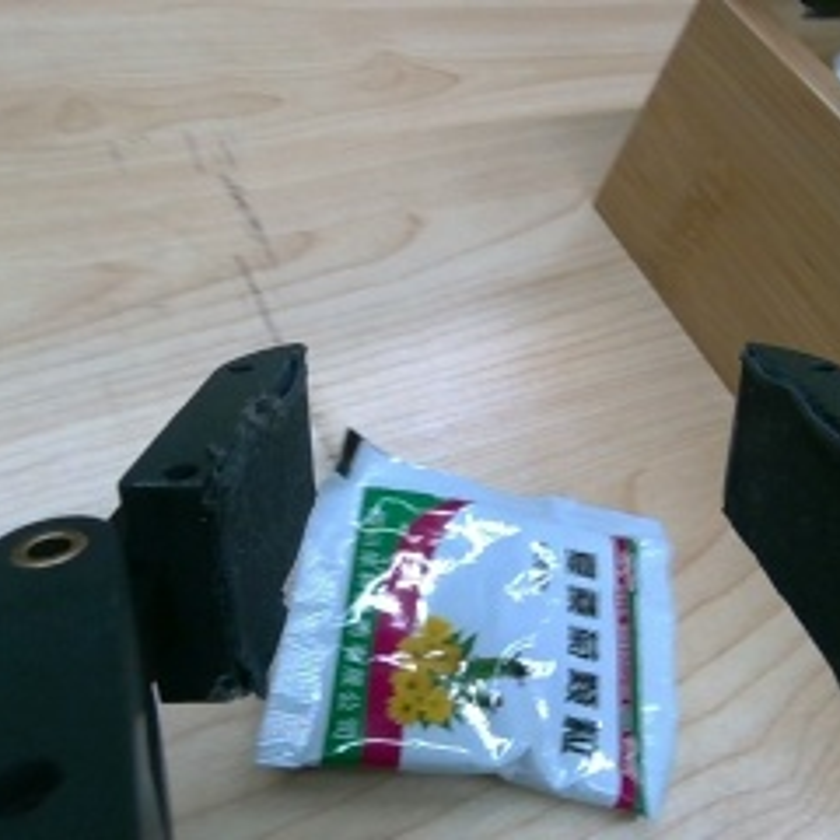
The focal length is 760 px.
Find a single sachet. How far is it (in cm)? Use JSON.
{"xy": [477, 645], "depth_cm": 14.5}
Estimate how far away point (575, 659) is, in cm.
14.7
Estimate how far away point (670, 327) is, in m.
0.223
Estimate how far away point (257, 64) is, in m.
0.237
